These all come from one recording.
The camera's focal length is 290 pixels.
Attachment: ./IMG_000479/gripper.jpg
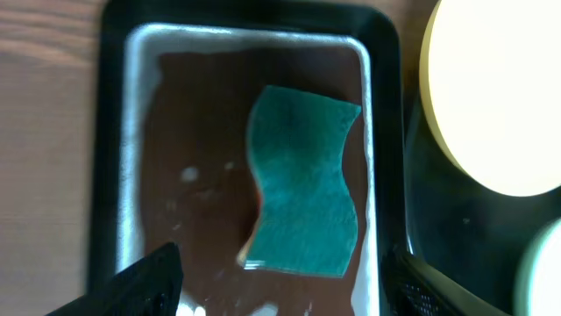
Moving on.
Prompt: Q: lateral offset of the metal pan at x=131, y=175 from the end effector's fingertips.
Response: Left: 0.099 m

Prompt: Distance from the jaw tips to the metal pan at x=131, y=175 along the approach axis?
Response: ~0.091 m

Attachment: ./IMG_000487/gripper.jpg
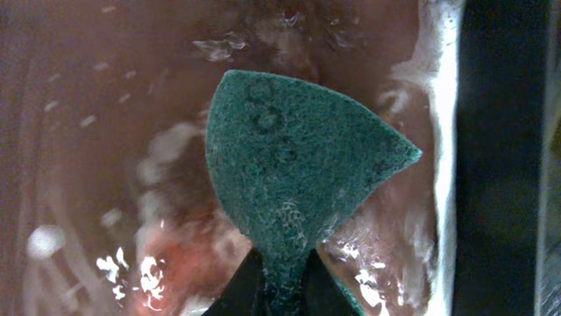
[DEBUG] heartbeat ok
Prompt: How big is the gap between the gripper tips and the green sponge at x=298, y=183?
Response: ~0.031 m

